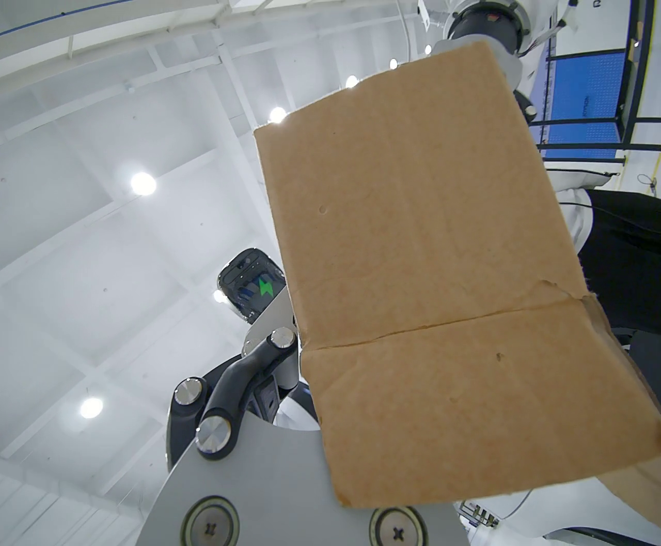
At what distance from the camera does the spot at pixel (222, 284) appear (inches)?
approx. 23.2 in

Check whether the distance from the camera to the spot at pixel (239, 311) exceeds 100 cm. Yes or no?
no

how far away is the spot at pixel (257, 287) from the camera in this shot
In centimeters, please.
approx. 59.8 cm

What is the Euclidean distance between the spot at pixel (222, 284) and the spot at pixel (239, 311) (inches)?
approx. 3.0 in

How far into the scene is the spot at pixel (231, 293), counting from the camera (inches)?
approx. 23.3 in

